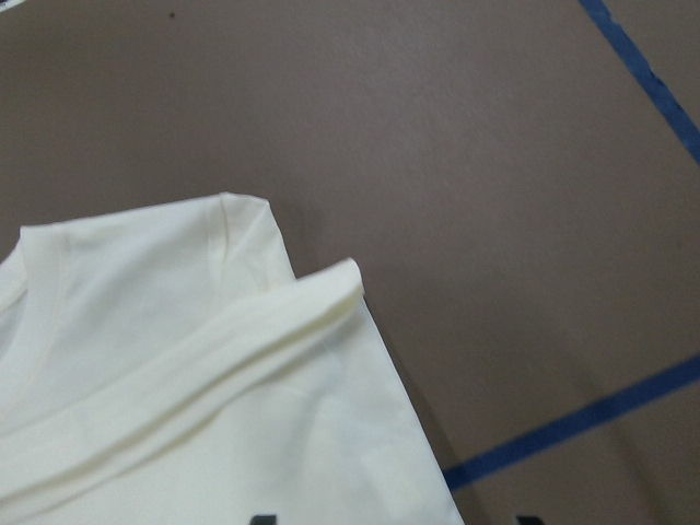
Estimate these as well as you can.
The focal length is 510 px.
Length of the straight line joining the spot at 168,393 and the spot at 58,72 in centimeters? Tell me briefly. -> Just about 22.7 cm.
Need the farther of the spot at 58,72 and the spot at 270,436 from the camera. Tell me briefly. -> Looks like the spot at 58,72.
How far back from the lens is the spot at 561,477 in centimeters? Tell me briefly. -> Around 22.5 cm.
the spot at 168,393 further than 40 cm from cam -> Nope
